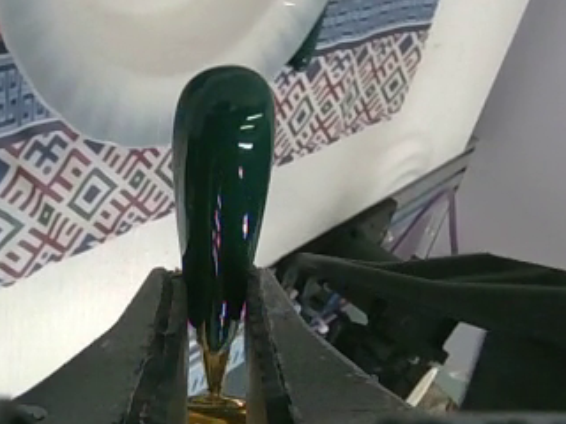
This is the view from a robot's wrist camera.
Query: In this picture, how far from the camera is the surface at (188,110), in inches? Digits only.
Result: 4.1
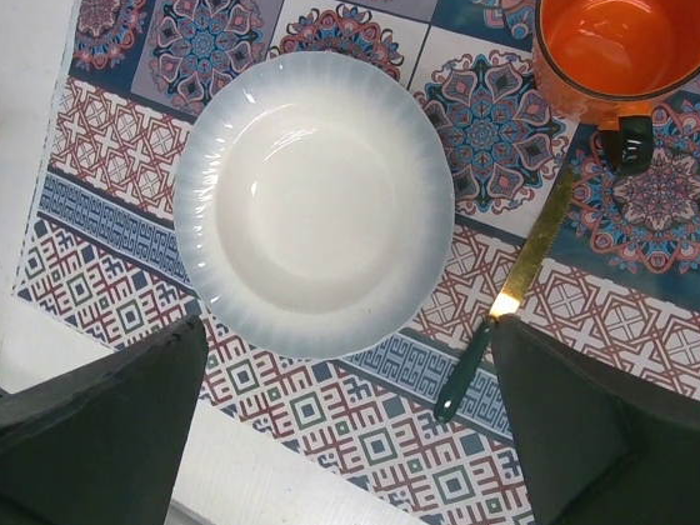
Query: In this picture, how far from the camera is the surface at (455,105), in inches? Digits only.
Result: 13.2
